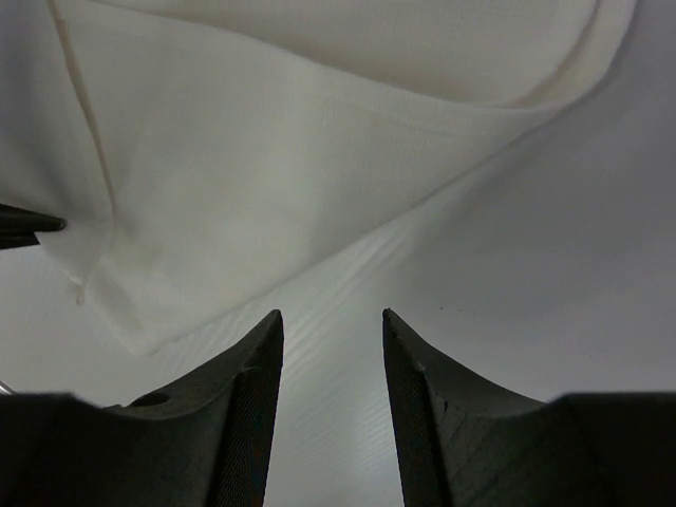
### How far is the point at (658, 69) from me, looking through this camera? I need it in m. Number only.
0.118

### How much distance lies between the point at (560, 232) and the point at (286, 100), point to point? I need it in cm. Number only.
11.2

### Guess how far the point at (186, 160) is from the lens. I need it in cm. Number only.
18.1

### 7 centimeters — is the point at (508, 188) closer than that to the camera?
Nope.

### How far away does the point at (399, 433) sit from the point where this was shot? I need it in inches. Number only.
4.1

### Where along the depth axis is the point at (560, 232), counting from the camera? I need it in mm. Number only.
148

